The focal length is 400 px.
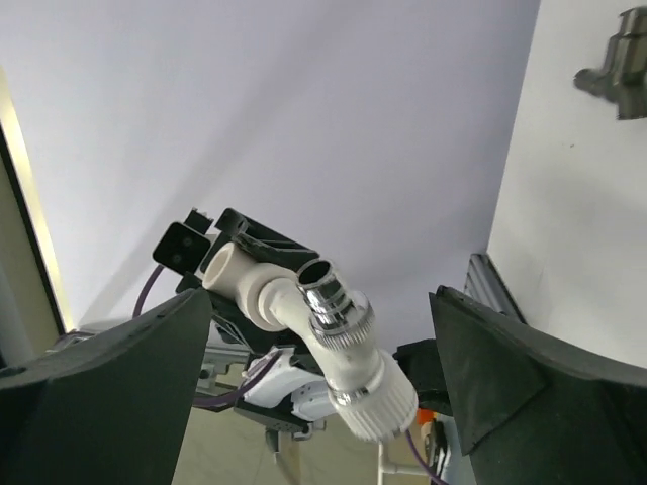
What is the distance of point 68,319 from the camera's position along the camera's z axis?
0.960 m

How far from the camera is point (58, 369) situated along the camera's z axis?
72 millimetres

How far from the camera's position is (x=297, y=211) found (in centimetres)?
77.6

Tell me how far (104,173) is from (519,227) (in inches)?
29.92

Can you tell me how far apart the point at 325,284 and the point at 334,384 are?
55 millimetres

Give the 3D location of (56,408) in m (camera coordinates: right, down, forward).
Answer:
(-0.043, 0.026, 0.063)

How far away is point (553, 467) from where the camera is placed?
0.072 m

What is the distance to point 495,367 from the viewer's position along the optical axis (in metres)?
0.093

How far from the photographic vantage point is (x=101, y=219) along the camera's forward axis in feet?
2.730

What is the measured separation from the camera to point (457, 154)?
2.283 feet

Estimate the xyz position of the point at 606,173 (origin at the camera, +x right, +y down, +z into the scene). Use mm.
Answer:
(252, -66, 349)

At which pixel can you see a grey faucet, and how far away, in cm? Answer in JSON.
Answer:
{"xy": [617, 69], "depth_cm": 31.0}

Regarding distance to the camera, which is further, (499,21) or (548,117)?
(499,21)

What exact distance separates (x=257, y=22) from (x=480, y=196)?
19.33 inches

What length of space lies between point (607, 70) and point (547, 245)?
199mm

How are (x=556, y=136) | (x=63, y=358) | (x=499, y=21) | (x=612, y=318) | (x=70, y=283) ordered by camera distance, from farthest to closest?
(x=70, y=283) > (x=499, y=21) > (x=556, y=136) > (x=612, y=318) > (x=63, y=358)

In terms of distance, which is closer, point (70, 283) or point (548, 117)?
point (548, 117)

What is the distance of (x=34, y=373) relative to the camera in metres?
0.070
